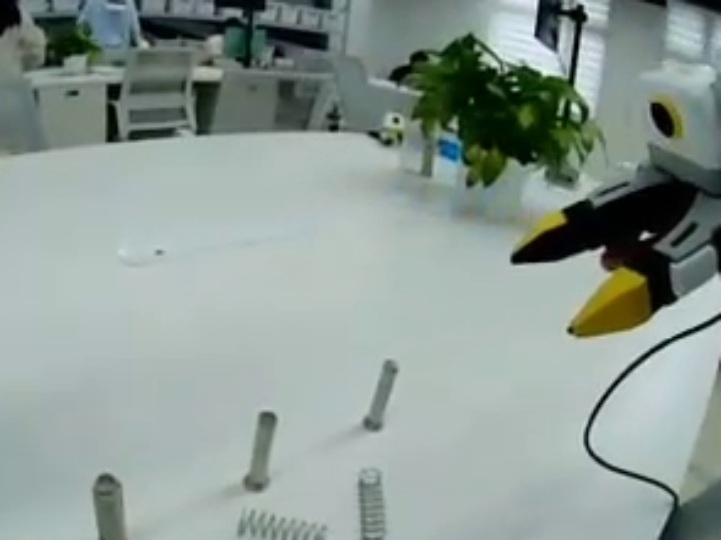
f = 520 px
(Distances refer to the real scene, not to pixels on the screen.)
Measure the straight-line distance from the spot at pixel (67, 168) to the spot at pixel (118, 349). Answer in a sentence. distance from the spot at pixel (67, 168) to the spot at pixel (118, 349) is roughly 61.9 cm
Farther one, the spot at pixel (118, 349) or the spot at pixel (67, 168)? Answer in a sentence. Of the spot at pixel (118, 349) and the spot at pixel (67, 168), the one with the larger depth is the spot at pixel (67, 168).
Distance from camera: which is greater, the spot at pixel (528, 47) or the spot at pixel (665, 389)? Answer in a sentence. Of the spot at pixel (528, 47) and the spot at pixel (665, 389), the one sitting further away is the spot at pixel (528, 47).
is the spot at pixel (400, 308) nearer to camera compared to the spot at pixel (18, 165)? yes
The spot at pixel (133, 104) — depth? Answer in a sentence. As far as I can tell, the spot at pixel (133, 104) is 277.1 cm from the camera.
